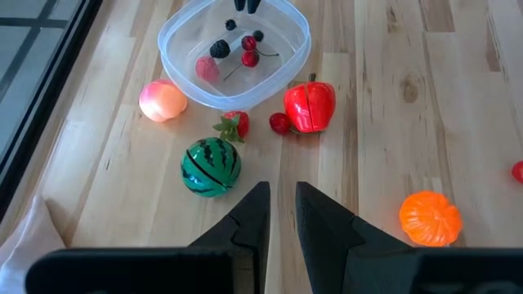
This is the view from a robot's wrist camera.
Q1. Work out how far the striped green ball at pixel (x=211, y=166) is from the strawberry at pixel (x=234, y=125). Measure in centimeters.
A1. 6.8

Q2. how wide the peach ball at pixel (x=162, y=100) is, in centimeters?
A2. 4.9

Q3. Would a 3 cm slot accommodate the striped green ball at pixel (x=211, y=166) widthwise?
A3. no

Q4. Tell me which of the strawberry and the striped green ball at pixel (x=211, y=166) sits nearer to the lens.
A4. striped green ball

